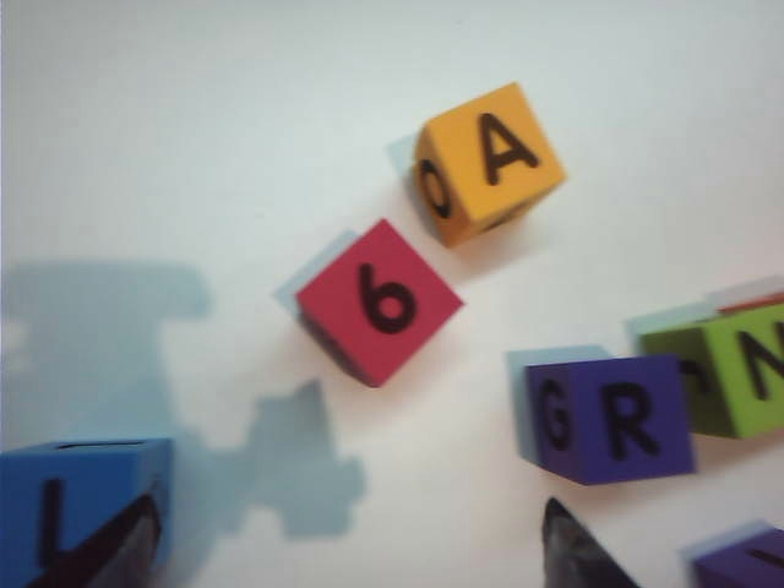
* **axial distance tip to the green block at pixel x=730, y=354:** 14 cm
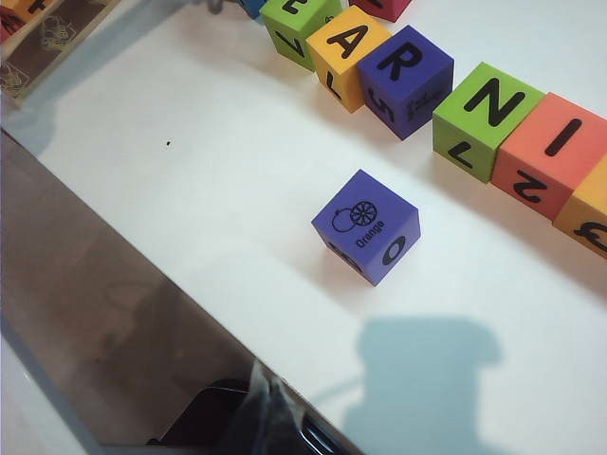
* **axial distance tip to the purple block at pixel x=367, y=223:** 18 cm
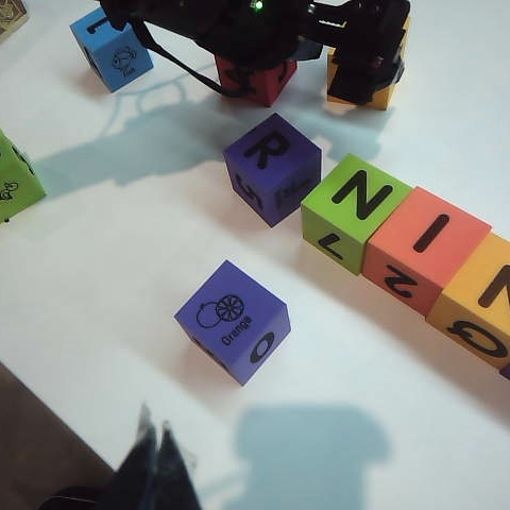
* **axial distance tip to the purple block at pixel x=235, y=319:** 17 cm
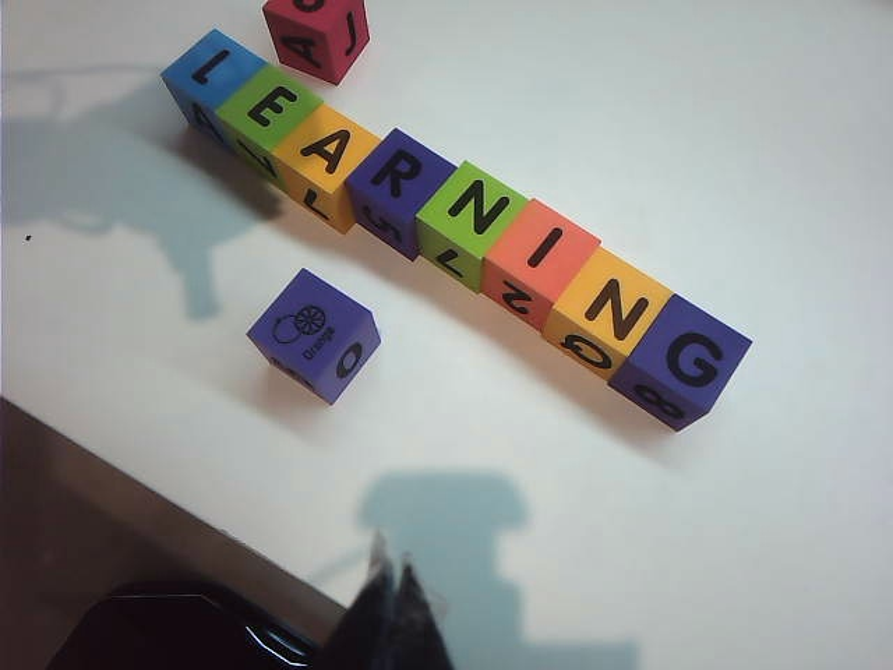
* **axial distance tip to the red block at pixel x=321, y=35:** 42 cm
